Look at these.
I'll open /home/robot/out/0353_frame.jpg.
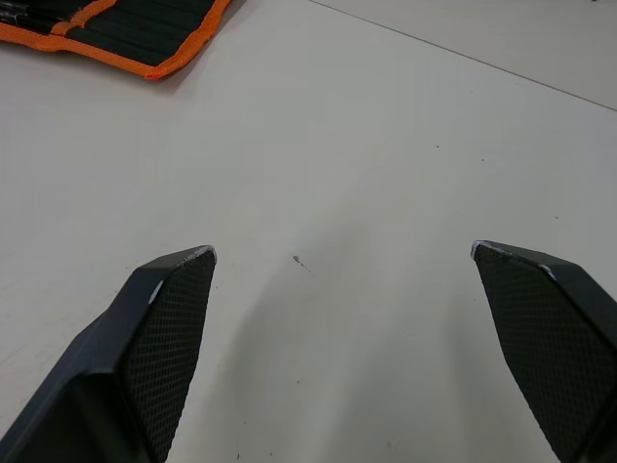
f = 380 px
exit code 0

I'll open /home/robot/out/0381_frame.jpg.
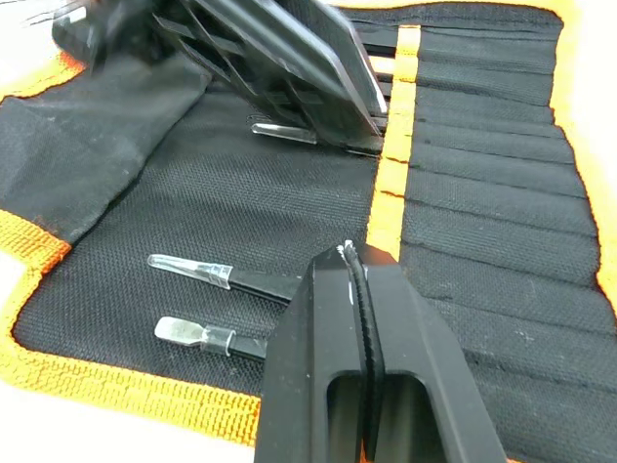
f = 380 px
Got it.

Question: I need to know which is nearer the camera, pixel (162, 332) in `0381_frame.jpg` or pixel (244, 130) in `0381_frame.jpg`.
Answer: pixel (162, 332) in `0381_frame.jpg`

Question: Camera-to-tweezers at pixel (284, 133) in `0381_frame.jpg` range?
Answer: 142 millimeters

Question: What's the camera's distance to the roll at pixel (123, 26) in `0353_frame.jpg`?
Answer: 221 millimeters

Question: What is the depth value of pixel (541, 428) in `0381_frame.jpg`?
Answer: 79 millimeters

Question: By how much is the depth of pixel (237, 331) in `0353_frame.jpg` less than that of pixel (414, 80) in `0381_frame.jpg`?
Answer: 40 millimeters

